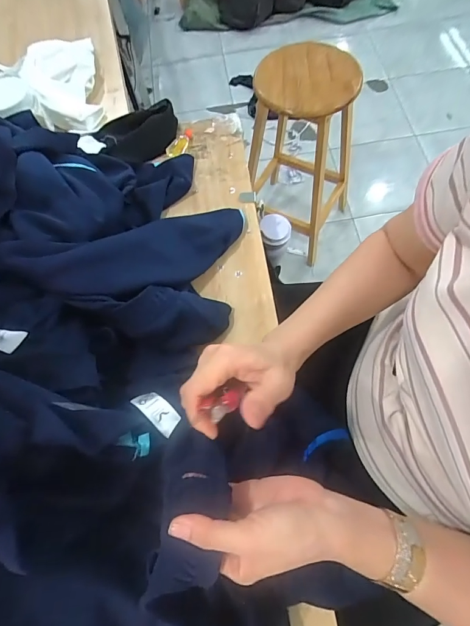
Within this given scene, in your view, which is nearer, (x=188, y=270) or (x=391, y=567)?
(x=391, y=567)

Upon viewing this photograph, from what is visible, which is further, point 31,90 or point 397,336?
point 31,90

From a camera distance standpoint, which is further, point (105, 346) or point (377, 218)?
point (377, 218)

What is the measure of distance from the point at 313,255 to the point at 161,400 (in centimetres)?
107.9

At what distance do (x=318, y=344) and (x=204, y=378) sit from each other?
0.136 metres

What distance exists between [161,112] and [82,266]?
0.391 metres

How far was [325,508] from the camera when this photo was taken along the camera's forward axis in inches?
10.61

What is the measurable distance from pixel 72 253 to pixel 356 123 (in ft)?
5.103

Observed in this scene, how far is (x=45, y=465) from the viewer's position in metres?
0.366

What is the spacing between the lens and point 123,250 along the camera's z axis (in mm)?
488

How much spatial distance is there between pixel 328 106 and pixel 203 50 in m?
1.479

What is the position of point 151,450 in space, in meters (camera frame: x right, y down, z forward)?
(-0.100, 0.167, 0.444)

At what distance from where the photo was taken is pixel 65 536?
0.370m

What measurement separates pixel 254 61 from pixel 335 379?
2.133 meters

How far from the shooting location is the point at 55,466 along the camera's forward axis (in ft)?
1.225

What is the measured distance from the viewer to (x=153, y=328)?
48.2 cm

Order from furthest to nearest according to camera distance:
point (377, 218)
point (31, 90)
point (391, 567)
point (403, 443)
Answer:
point (377, 218) > point (31, 90) > point (403, 443) > point (391, 567)

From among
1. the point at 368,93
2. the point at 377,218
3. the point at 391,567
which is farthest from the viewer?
the point at 368,93

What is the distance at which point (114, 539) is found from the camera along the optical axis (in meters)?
0.398

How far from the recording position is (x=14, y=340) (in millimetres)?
393

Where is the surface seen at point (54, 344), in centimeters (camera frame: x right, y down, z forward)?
(-21.1, 3.7, 43.0)

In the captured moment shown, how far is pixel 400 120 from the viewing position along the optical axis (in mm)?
1631

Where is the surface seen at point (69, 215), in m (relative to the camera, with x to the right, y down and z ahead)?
(-0.207, -0.122, 0.460)
